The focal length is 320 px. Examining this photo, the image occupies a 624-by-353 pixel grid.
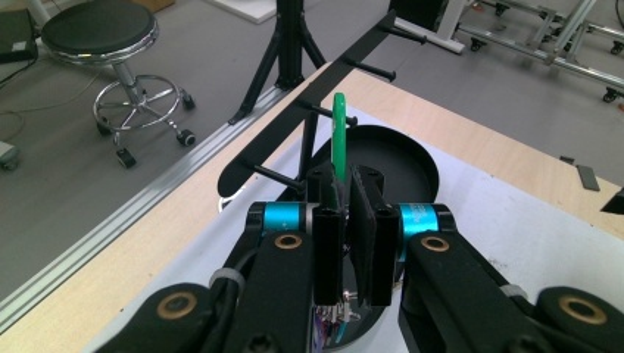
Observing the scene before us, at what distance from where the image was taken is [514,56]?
1.816 meters

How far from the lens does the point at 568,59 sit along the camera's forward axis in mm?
1647

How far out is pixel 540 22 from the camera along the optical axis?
2.070m

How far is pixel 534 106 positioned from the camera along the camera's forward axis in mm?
1556

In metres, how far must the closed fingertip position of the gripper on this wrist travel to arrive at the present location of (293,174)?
0.310

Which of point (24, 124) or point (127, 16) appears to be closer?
point (127, 16)

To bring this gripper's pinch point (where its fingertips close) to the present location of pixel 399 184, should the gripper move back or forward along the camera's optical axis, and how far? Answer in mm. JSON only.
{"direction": "forward", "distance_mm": 304}

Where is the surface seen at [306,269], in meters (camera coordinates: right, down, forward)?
(-0.001, 0.018, 0.061)

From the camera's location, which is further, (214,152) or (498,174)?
(214,152)

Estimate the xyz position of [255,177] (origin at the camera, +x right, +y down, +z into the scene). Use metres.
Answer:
(-0.073, 0.001, 0.413)

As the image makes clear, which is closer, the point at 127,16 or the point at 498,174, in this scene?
the point at 498,174

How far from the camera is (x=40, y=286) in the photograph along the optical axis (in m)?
0.924

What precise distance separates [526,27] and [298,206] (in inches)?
100.70

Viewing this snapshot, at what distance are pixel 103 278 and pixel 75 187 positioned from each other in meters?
1.009

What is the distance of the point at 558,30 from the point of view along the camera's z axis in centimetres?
178.8

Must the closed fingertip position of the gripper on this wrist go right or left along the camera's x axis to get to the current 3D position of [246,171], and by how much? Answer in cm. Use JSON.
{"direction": "left", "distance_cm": 5.0}

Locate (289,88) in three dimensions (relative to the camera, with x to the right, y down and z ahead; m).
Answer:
(-0.109, -0.415, 1.512)

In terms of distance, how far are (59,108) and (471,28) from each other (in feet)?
6.947

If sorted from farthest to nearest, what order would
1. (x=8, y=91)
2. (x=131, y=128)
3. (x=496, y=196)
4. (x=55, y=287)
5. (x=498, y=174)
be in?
(x=8, y=91), (x=131, y=128), (x=55, y=287), (x=498, y=174), (x=496, y=196)

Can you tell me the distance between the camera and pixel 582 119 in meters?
1.516

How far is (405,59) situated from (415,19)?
0.371 meters

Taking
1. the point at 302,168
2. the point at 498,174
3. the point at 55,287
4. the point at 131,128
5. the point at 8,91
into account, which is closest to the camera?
the point at 302,168

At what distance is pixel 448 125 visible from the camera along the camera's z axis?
521mm

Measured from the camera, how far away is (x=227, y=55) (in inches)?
65.37

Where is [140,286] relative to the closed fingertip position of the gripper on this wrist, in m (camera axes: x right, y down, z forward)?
(-0.193, 0.109, 0.225)

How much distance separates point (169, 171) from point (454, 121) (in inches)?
40.22

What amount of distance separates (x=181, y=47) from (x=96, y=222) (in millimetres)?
1039
